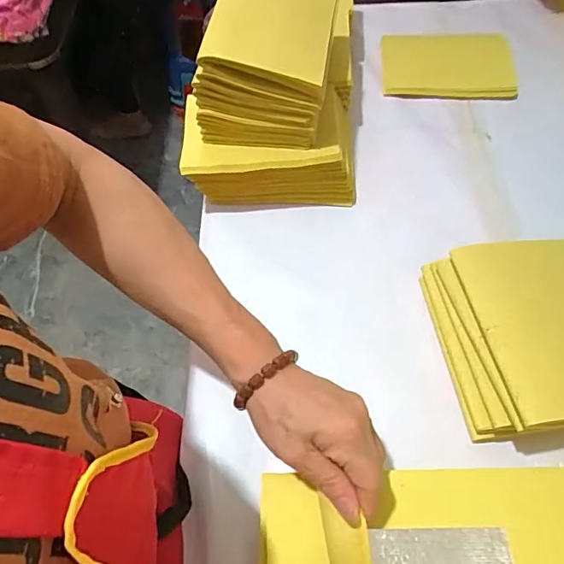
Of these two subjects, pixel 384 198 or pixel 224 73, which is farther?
pixel 384 198

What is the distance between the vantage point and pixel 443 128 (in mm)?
586

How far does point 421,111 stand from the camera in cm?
61.1

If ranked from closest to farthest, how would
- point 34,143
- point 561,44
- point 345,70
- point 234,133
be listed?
point 34,143 < point 234,133 < point 345,70 < point 561,44

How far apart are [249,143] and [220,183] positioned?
53 millimetres

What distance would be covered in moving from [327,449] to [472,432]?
0.167 m

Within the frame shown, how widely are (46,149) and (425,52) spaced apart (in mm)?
526

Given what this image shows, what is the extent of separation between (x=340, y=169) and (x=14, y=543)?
42.1 cm

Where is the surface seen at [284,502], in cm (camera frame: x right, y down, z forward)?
(0.2, 15.3, 33.5)

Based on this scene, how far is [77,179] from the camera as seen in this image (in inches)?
11.97

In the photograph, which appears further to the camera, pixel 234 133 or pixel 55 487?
pixel 234 133

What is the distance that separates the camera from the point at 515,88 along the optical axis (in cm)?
60.0

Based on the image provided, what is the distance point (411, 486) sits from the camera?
1.110 feet

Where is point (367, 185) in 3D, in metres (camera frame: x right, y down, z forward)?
(0.101, -0.114, 0.567)

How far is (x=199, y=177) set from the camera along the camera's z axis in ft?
1.674

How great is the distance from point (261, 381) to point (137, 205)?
14.3 centimetres

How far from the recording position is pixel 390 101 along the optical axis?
62.2cm

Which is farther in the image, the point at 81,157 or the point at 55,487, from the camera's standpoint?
the point at 81,157

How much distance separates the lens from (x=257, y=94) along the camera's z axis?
0.438 m

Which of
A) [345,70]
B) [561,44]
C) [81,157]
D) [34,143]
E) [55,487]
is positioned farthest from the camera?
[561,44]

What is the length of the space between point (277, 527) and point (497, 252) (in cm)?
29.0

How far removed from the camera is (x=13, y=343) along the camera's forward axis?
6.42 inches

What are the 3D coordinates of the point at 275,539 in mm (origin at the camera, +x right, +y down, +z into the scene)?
(-4, 173, 323)
